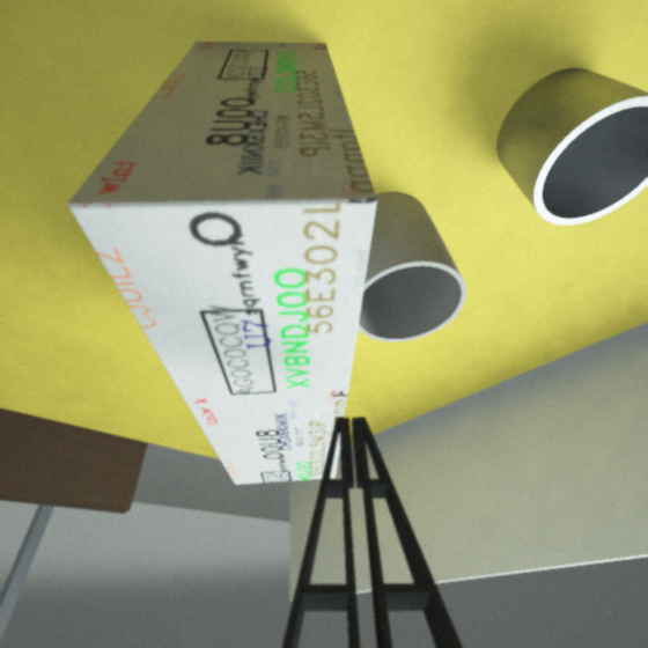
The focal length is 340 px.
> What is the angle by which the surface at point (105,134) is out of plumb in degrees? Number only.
90
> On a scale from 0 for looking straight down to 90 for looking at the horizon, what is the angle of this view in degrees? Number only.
50
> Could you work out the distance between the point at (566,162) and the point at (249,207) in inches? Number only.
12
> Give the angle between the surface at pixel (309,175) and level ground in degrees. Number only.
90
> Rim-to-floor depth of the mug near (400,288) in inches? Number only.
4
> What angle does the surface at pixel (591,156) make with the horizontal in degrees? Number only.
87
